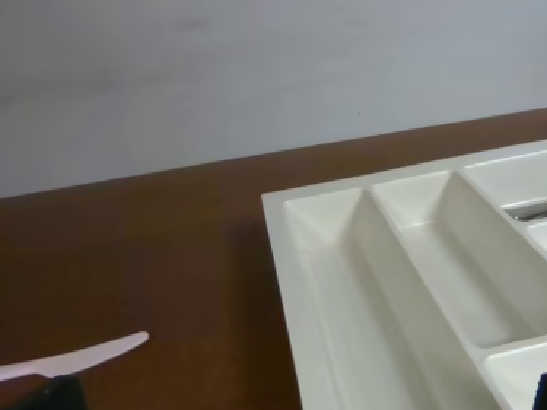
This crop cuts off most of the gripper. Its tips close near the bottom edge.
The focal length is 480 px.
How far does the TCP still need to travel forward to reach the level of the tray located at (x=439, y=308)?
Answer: 15.9 centimeters.
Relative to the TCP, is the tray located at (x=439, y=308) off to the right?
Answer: Yes.
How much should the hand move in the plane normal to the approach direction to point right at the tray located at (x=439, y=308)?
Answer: 7.4 centimeters right and 9.0 centimeters down.
